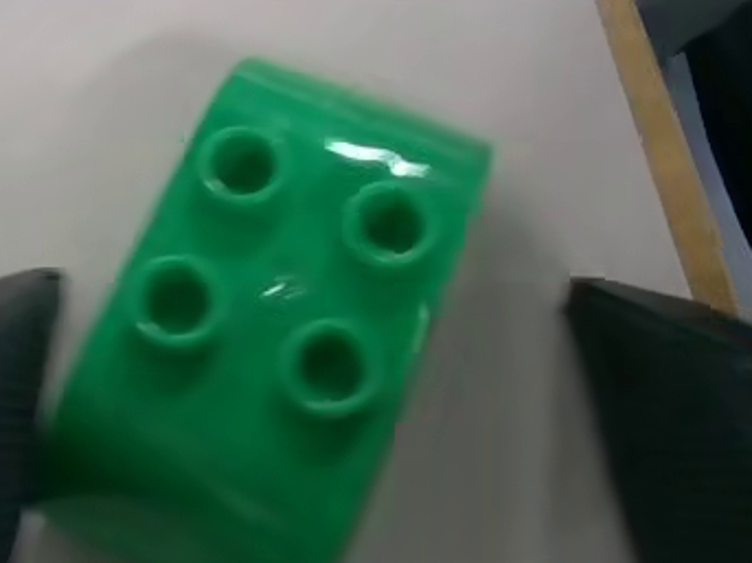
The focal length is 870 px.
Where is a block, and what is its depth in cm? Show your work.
Pixel: (218, 439)
Edges: (118, 278), (403, 398)
Span in the image = √((403 − 118)² + (398 − 278)²) = 309 px
Actual span ≈ 3.0 cm
Depth = focal length × actual span / span in the image = 870 × 3.0 / 309 = 8.4 cm
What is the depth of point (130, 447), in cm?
8.2
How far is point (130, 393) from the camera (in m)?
0.083
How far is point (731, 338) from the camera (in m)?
0.079
